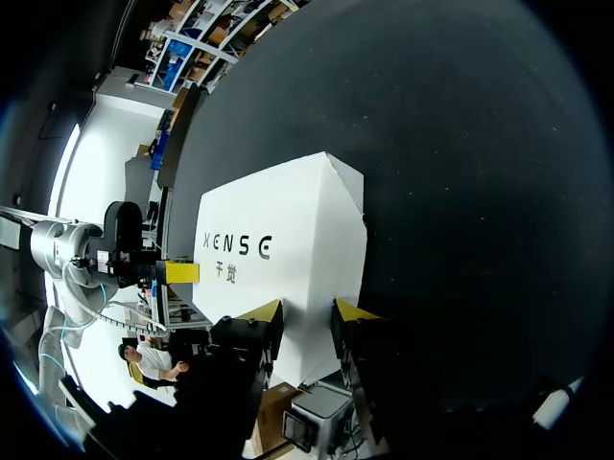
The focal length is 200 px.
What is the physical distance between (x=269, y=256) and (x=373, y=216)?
71mm

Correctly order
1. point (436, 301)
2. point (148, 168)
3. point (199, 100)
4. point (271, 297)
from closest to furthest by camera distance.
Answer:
point (436, 301) → point (271, 297) → point (199, 100) → point (148, 168)

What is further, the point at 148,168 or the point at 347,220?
the point at 148,168

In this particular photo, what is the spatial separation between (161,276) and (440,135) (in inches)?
11.09

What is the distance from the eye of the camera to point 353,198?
0.393 feet

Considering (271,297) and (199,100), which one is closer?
(271,297)

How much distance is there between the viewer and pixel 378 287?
0.379 ft

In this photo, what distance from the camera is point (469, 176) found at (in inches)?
3.34

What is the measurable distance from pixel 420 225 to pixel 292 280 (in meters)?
0.080

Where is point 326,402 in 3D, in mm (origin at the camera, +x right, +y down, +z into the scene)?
(81, 804, 690)

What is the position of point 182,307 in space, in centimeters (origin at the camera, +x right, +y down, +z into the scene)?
(-154.6, 93.7, 199.1)

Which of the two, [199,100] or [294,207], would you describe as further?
[199,100]

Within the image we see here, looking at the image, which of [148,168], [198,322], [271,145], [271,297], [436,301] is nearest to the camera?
[436,301]

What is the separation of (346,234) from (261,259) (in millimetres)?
58

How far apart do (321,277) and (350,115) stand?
12.9 centimetres

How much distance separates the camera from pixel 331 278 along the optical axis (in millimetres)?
110

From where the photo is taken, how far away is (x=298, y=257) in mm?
109

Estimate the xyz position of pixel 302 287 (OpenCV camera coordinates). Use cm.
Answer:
(-0.4, 3.0, 10.5)

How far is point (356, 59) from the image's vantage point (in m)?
0.146

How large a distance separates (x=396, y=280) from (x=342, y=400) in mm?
978

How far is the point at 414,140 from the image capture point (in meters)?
0.109

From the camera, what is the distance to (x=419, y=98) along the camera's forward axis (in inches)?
4.18

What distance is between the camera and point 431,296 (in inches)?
3.66
